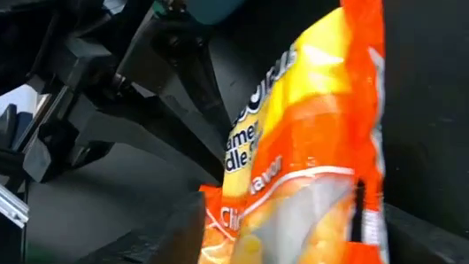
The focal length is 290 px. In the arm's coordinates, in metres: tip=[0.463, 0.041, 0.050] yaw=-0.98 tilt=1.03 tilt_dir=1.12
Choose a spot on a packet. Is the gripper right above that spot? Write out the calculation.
Packet: at (303, 185)
Going straight down, the gripper lands at: (285, 208)
Error right in the image ≈ 0.021 m
Error up in the image ≈ -0.002 m
Image right, in the arm's axes = (cos(yaw), sin(yaw)) = (cos(-0.98), sin(-0.98)) = (0.557, -0.830)
Image up, in the arm's axes = (-sin(yaw), cos(yaw)) = (0.830, 0.557)
Move = error right * image right + error up * image up = 0.021 * (0.557, -0.830) + (-0.002) * (0.830, 0.557) = (0.010, -0.019) m
Target = tip + move = (0.463, 0.041) + (0.010, -0.019) = (0.473, 0.022) m
Length of the move = sqrt(0.010^2 + (-0.019)^2) = 0.021 m
Lined up (within 0.02 m)? 0.021 >= 0.02, so no
